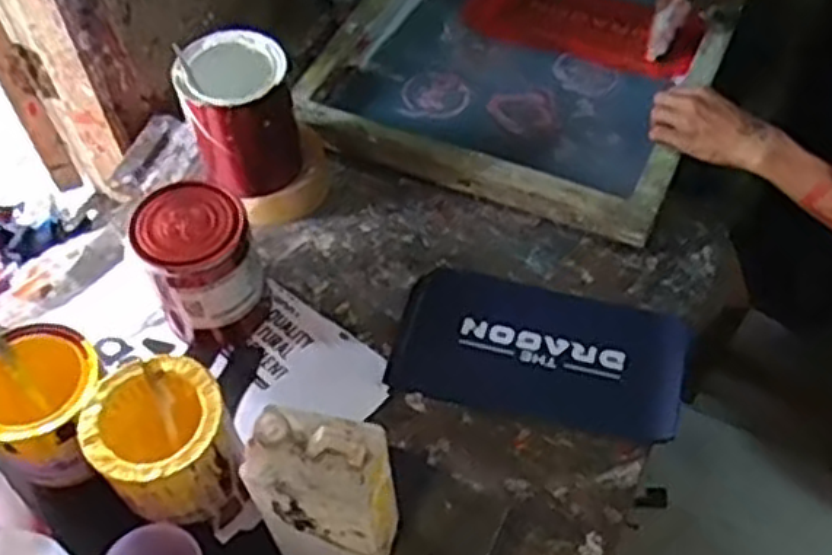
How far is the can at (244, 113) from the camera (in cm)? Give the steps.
Opposite edges: (241, 29), (241, 198)
Actual span ≈ 18.0 cm
Span in pixels = 198 − 29 = 169 px
Focal length ≈ 910 px
Depth = focal length × actual span / span in pixels = 910 × 18.0 / 169 = 96.9 cm
